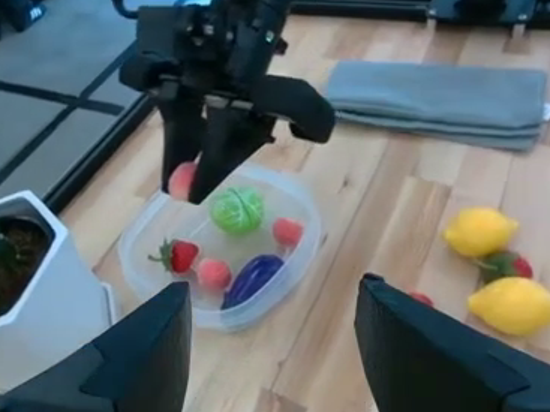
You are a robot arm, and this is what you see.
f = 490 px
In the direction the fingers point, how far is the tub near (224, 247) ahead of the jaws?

35 centimeters

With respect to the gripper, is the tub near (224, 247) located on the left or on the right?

left

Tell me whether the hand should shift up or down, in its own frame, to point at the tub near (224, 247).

down

